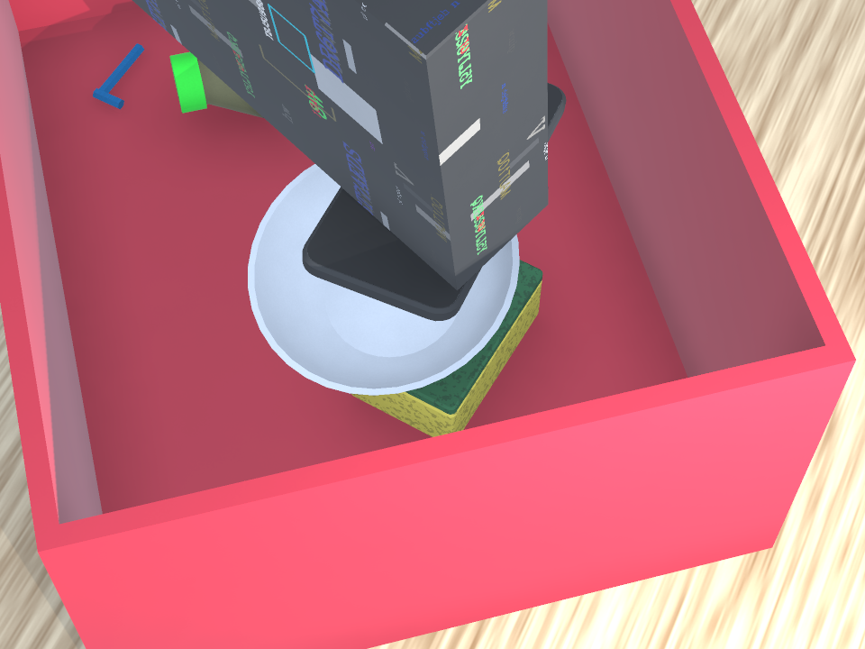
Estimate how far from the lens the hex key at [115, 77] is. about 87.9 cm
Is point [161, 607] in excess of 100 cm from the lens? nope
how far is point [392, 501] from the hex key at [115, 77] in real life about 37.4 cm
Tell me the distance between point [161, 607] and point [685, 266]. about 28.7 cm
